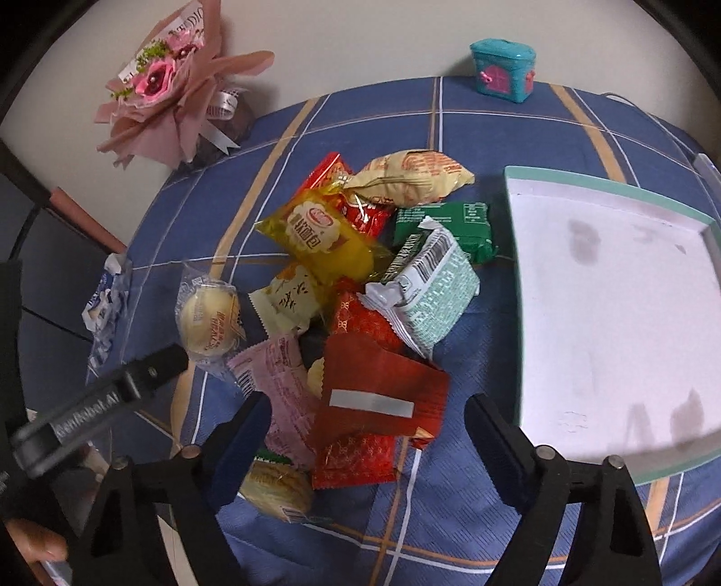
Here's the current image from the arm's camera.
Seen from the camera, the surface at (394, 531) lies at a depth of 5.4 in.
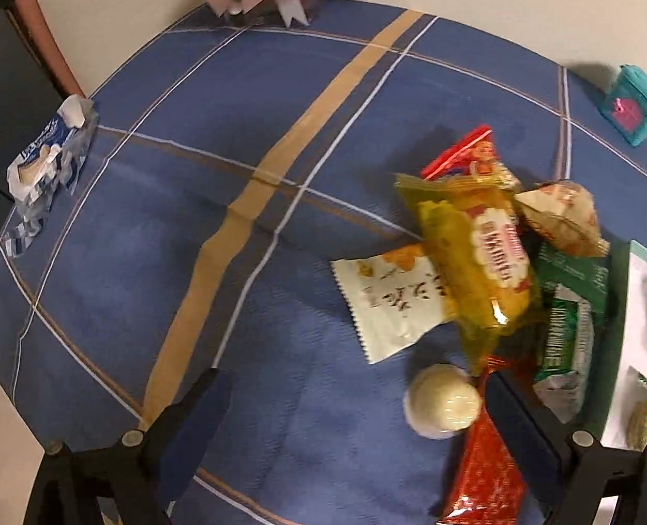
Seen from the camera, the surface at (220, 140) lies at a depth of 10.3 in.
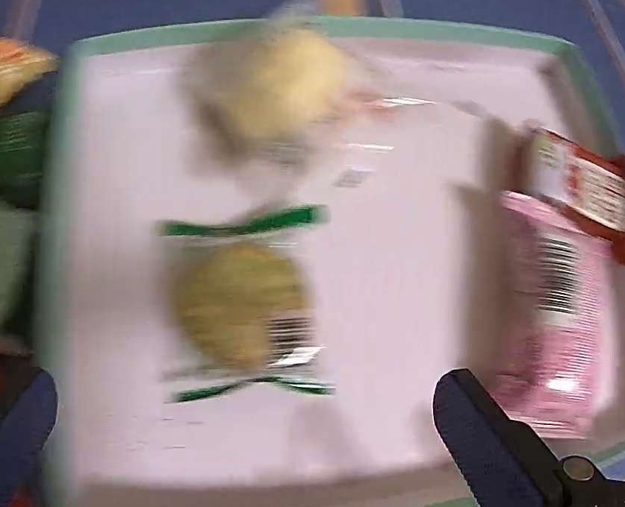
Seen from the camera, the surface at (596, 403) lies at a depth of 7.9 in.
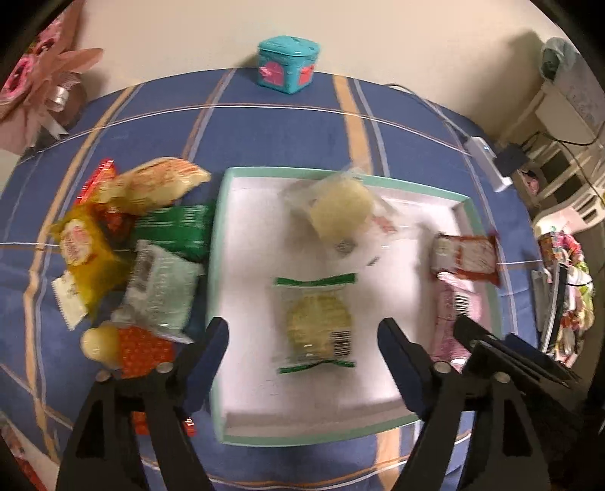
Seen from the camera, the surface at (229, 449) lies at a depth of 5.5 in.
